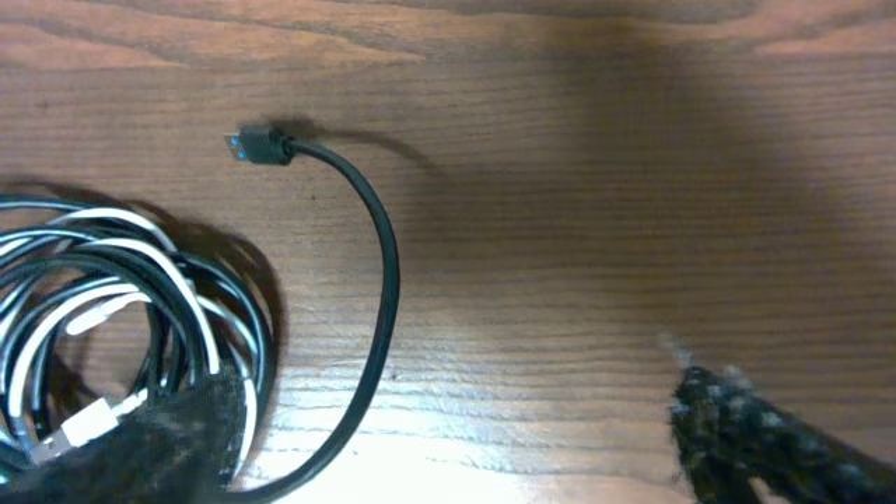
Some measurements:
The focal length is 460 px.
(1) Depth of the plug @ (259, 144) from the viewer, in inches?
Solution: That's 7.1 in.
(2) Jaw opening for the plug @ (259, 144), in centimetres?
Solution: Approximately 1.4 cm.
